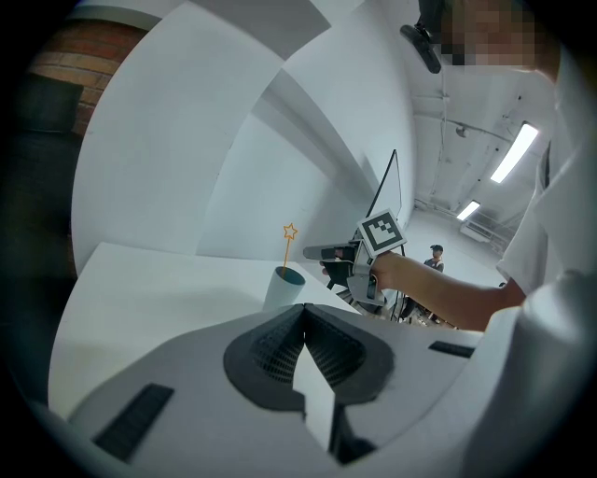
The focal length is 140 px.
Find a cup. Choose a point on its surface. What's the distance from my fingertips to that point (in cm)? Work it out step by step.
Where the fingertips would meet: at (309, 303), depth: about 11.0 cm
Cup: at (286, 283), depth: about 28.3 cm
Ahead = object depth - fingertip depth = 28.3 - 11.0 = 17.3 cm
Right of the fingertips: about -3.4 cm
Down from the fingertips: about 4.0 cm
Total distance = sqrt(ahead^2 + right^2 + down^2) = sqrt(17.3^2 + (-3.4)^2 + 4.0^2) = 18.1 cm
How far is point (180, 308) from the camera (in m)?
0.211
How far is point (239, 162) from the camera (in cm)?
51.1
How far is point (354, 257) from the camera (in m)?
0.238
